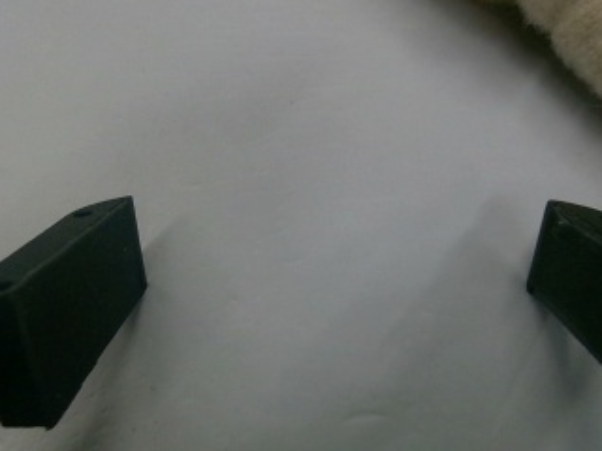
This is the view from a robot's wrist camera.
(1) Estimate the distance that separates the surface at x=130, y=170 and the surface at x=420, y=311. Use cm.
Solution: 8.3 centimetres
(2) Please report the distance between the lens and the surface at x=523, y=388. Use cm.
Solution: 8.9 centimetres
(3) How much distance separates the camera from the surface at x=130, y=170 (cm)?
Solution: 11.0 centimetres
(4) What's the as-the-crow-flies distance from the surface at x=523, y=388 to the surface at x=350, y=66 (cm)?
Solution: 10.0 centimetres
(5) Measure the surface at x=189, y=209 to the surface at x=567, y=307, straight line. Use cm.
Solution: 8.7 centimetres
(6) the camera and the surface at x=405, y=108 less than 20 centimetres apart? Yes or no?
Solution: yes
